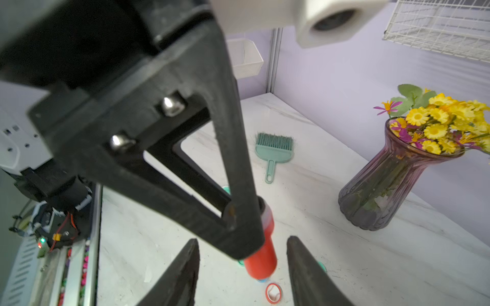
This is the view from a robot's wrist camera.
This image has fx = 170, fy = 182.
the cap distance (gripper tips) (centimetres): 27.3
